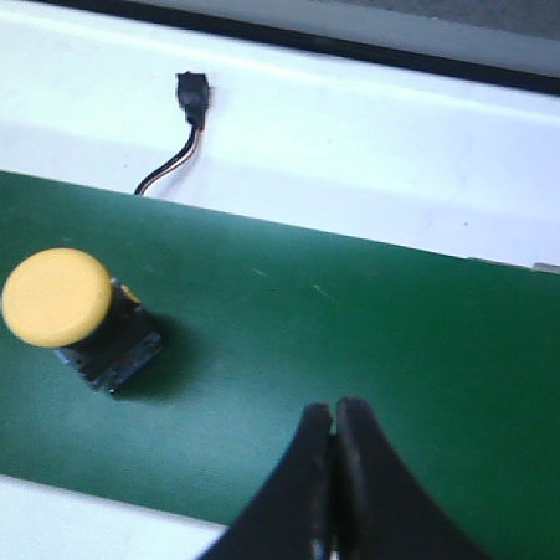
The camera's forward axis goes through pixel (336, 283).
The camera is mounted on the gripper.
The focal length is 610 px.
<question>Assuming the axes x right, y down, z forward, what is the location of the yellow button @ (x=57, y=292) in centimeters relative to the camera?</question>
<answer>(-10.2, 0.3, 22.7)</answer>
